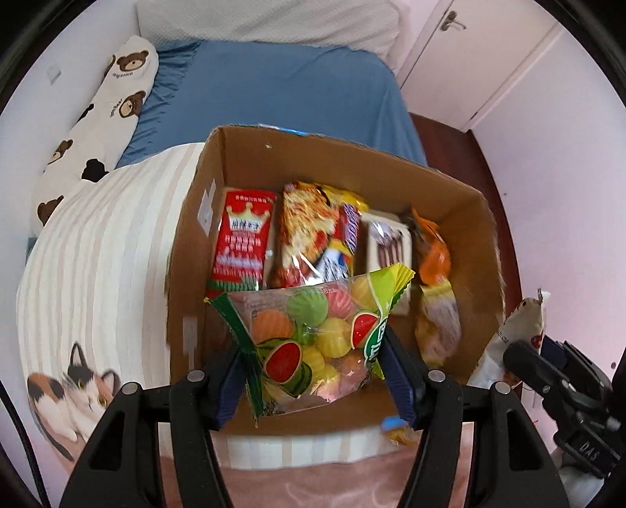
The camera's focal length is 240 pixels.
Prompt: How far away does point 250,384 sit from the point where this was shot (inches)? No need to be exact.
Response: about 4 in

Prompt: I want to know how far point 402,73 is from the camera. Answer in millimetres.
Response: about 1119 mm

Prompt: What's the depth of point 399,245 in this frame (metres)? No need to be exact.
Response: about 0.27 m

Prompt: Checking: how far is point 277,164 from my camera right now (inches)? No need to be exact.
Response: about 9 in

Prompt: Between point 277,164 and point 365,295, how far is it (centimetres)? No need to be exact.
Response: about 17 cm

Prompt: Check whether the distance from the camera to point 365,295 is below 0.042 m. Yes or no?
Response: no

